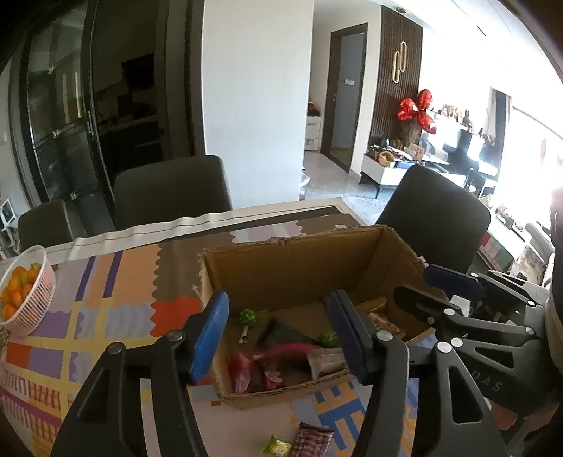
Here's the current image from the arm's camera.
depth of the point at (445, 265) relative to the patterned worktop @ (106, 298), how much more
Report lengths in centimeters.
The point at (445, 265) sits 24.2 centimetres further back.
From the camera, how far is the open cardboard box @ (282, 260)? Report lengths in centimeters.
Roughly 24.5 centimetres.
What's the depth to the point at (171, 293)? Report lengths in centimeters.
34.1 centimetres or so.
